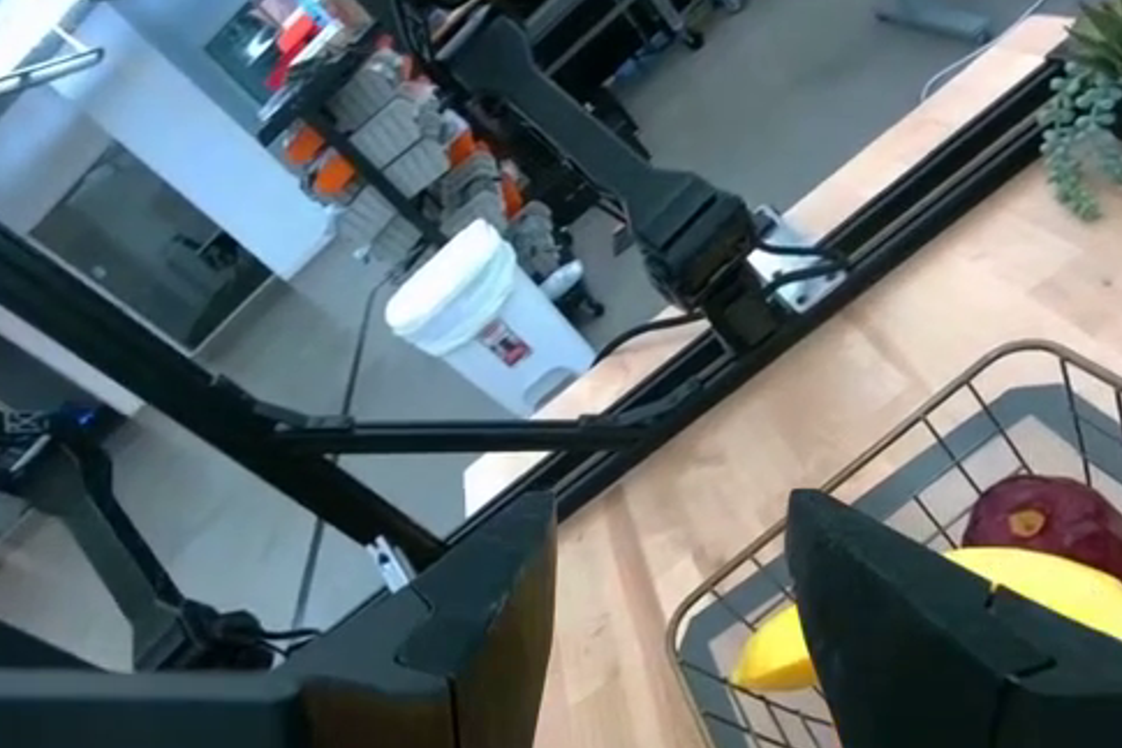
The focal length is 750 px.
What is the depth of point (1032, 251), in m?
0.525
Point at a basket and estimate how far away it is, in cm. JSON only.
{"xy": [1039, 413], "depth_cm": 44.2}
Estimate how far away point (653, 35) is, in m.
4.124
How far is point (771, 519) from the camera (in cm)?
52.5
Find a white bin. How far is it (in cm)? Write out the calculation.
Pixel: (468, 309)
Endpoints: (451, 365), (537, 287)
Size in pixels = √((537 - 451)² + (365 - 287)²) = 116 px
Physical size ≈ 36.5 cm
Depth = focal length · physical size / size in pixels = 750 · 36.5 / 116 = 236.0 cm
